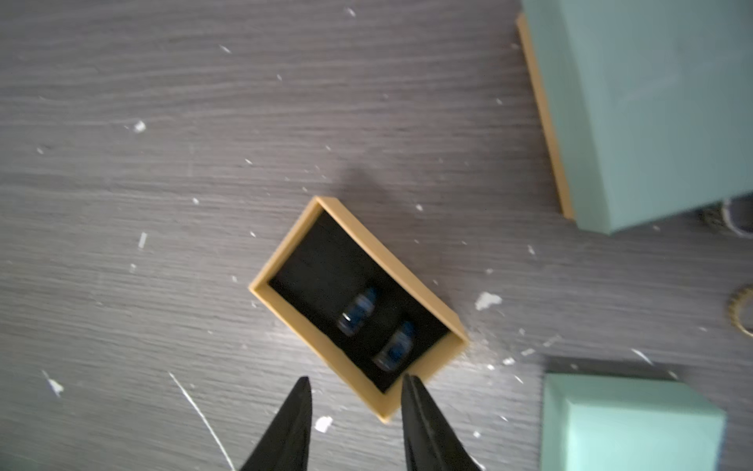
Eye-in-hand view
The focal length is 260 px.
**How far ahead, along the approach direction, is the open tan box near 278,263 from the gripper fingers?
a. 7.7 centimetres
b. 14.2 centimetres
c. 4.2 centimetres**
c.

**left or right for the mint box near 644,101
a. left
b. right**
b.

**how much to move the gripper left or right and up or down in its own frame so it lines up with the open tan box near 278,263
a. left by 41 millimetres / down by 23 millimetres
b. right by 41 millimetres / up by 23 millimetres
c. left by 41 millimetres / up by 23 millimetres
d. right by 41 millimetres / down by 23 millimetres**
c.

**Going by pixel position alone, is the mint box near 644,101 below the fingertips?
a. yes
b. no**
b.

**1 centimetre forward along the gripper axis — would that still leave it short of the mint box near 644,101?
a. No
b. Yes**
b.

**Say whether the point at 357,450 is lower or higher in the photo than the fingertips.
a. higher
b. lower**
b.

